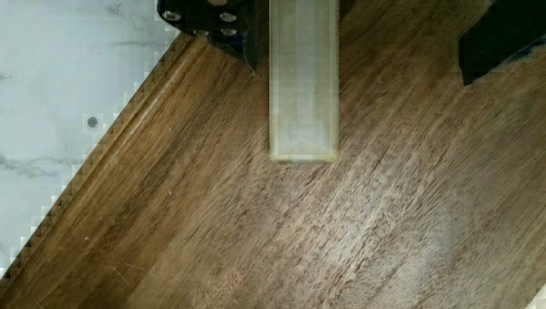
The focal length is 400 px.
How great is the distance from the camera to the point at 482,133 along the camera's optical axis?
0.20 metres

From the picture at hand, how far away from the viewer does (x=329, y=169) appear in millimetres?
211

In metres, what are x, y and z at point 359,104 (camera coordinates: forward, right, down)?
(0.208, 0.042, -0.024)

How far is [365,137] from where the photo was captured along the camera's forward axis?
0.683ft

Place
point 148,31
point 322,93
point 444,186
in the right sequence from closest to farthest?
point 322,93
point 444,186
point 148,31

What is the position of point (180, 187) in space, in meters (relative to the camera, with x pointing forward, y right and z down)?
(0.219, -0.054, 0.020)

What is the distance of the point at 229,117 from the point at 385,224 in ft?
0.33

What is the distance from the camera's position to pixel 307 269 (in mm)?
211

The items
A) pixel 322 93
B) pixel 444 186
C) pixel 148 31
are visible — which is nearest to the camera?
pixel 322 93

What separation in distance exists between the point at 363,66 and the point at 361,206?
2.89 inches

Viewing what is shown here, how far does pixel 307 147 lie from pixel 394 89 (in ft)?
0.20

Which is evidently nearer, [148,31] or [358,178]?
[358,178]

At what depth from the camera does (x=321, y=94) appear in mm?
180

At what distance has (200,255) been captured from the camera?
21.7 centimetres

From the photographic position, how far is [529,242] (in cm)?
20.0

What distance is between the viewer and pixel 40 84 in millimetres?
245

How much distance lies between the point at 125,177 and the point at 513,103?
0.684ft

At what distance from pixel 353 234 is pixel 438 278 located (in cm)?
4.8

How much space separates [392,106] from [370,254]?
0.08 metres

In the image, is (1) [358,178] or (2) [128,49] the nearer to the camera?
(1) [358,178]

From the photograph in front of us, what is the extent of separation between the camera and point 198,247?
0.22 m

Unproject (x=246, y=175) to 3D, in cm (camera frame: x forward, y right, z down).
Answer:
(21.5, -1.8, 1.4)

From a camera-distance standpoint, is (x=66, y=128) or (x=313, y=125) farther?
(x=66, y=128)
